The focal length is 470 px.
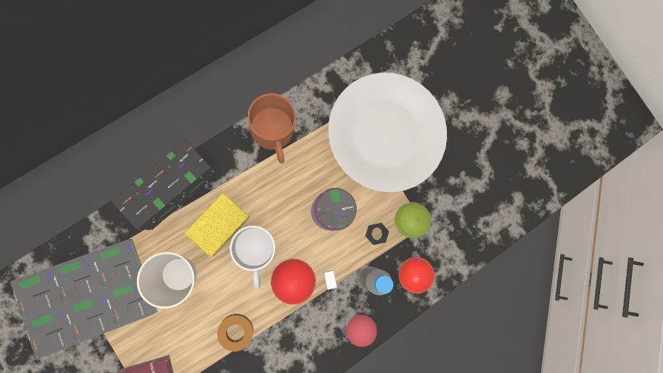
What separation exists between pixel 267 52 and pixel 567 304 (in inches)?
47.42

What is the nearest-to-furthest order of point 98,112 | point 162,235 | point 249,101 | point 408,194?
point 162,235 → point 408,194 → point 98,112 → point 249,101

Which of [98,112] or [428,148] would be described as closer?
[428,148]

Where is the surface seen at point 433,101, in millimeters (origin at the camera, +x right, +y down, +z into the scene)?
(204, -170, 931)

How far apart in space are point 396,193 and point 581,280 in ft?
2.380

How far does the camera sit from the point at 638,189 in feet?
3.665

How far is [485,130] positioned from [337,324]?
0.493 m

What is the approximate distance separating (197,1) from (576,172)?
953mm

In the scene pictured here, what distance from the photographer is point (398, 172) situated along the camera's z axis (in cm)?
92.1

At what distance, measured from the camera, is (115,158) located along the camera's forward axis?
1.445 meters

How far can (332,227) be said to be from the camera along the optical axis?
0.804m

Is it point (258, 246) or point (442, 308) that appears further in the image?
point (442, 308)

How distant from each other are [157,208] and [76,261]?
196mm

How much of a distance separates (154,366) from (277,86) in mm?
977

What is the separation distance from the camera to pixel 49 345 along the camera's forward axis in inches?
31.56

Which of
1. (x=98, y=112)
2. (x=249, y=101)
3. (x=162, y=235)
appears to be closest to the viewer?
(x=162, y=235)

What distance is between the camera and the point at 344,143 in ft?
2.989

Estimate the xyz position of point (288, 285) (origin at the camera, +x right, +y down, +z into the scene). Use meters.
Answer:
(-0.074, 0.172, 0.809)

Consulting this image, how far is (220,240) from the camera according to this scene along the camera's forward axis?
840 mm

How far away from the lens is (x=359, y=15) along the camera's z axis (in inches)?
62.72

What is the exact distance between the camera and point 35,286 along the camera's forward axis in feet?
2.651

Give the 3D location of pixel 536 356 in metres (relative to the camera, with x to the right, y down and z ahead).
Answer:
(0.685, 0.567, 1.552)

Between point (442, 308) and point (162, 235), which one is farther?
point (442, 308)
